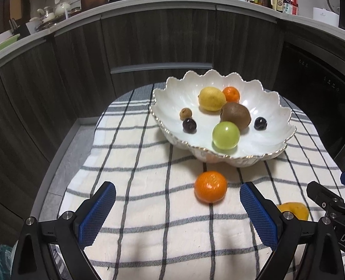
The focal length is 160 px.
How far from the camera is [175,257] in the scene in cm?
15.4

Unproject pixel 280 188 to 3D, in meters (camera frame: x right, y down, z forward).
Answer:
(0.183, 0.084, 0.210)

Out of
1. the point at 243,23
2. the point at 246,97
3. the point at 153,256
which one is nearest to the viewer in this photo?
the point at 153,256

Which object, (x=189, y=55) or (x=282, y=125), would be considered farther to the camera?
(x=189, y=55)

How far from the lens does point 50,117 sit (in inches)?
29.74

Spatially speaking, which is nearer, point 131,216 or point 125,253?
point 125,253

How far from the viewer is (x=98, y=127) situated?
0.339 metres

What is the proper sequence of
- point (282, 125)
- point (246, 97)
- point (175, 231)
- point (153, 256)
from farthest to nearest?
point (246, 97), point (282, 125), point (175, 231), point (153, 256)

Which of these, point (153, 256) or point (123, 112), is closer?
point (153, 256)

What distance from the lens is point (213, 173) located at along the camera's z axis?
8.10 inches

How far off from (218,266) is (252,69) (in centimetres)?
94.3

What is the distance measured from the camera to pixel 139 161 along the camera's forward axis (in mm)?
268

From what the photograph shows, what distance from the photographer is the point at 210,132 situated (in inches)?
11.99

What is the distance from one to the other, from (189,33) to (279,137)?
68.8 cm

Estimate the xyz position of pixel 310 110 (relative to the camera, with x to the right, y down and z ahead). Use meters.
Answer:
(0.622, -0.131, 0.488)

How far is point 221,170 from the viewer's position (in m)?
0.248

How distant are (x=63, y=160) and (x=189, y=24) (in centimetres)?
114.6

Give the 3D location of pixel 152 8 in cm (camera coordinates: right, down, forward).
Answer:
(-10.3, -64.1, 55.6)

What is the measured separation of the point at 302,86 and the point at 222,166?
663mm

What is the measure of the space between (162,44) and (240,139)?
2.219 feet

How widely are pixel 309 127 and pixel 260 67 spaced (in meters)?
0.605

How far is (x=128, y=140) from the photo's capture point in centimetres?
30.5

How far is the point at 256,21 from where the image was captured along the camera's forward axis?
0.552 meters
